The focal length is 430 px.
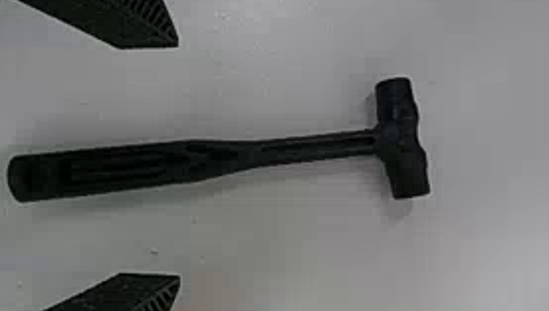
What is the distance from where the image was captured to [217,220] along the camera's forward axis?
0.227m

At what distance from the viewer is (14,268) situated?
7.97 inches

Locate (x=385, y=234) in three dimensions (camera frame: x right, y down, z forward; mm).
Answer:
(66, 47, 249)

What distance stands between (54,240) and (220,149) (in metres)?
0.084

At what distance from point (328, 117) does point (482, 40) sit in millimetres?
137

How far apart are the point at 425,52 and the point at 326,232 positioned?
0.452ft

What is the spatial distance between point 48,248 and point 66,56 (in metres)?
0.091

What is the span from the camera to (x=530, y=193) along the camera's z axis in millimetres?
282

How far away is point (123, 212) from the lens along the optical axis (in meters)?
0.217

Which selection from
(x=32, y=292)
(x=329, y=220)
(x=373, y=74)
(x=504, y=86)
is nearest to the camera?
(x=32, y=292)

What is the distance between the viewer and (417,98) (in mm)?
269

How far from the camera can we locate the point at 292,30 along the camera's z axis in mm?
254

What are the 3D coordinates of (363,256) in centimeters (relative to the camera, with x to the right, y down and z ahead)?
(5.2, 5.8, 24.4)

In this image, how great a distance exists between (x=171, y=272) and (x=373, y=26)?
187 millimetres

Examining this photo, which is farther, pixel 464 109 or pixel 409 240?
pixel 464 109

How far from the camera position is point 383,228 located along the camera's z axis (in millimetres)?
249

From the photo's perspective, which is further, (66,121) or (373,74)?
(373,74)

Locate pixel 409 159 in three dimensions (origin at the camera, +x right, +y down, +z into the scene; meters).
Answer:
(0.077, 0.002, 0.237)

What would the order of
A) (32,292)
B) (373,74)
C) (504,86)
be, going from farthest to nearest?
(504,86) > (373,74) > (32,292)

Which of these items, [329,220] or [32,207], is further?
[329,220]

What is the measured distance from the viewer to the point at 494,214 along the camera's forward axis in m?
0.271

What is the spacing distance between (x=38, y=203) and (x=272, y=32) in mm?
146

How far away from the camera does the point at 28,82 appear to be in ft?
0.708
